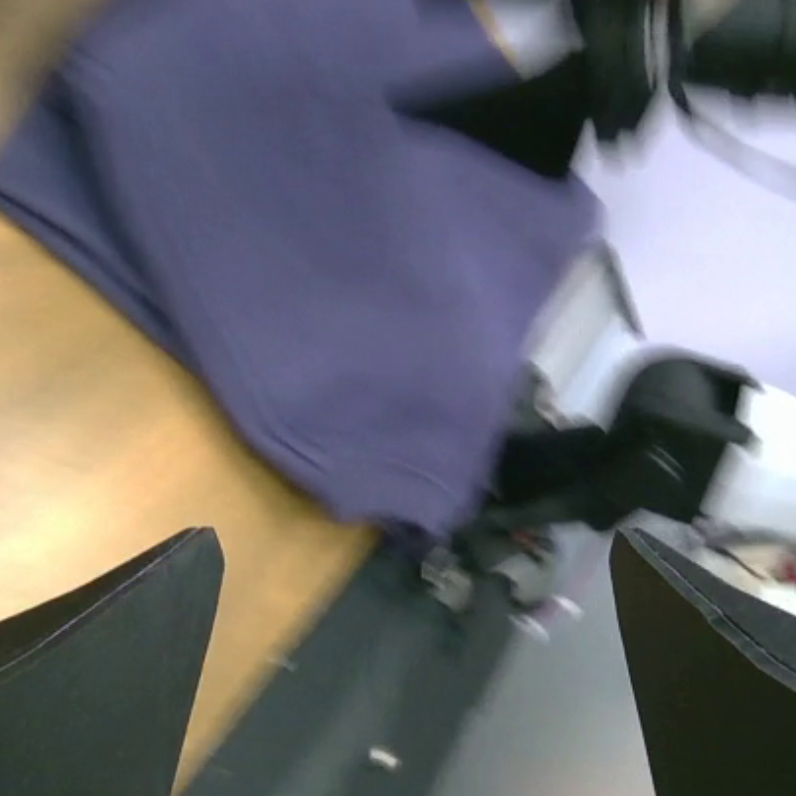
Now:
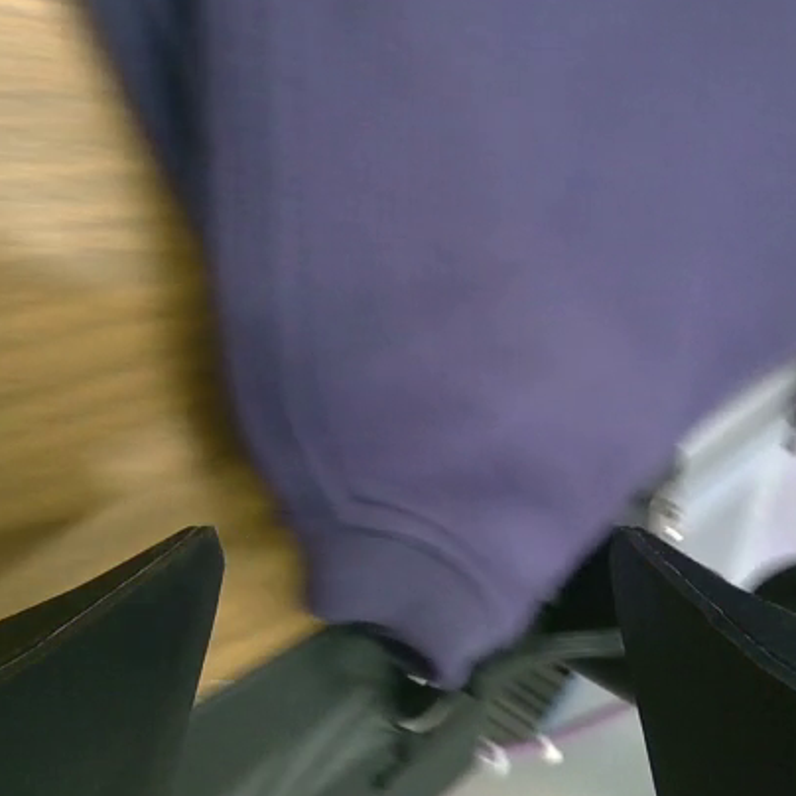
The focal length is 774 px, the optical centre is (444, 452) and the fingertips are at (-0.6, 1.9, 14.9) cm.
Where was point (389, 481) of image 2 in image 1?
[343, 441]
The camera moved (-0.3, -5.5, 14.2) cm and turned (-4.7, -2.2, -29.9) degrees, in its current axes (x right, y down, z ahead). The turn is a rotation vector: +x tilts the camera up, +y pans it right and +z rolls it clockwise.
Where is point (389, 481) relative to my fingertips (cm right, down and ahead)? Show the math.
Same point in image 1: (343, 441)
Lens distortion: small
Corrected for the turn = (343, 441) rotated by (4.7, 2.2, 29.9) degrees = (406, 339)
Disparity in y = 339 − 481 = -142 px
Pixels from centre = 339 − 452 = -113 px
Depth = (focal length × move down − pixels from centre × move ahead) / disparity = (774 × (-5.5) − (-113) × 14.2) / (-142) = (-4257 − (-1604.6)) / (-142) = -2652.4 / (-142) = 18.7 cm
Right of the camera = (x − centre x) × depth / focal length = (389 − 444) × 18.7 / 774 = -1.3 cm
Down from the camera = (y − centre y) × depth / focal length = (481 − 452) × 18.7 / 774 = 0.7 cm
From the fingertips = (right, down, depth) − fingertips = (-1.3, 0.7, 18.7) − (-0.6, 1.9, 14.9) = (-0.7, -1.2, 3.8) cm
If I closed now, would that point be between the fingertips? no
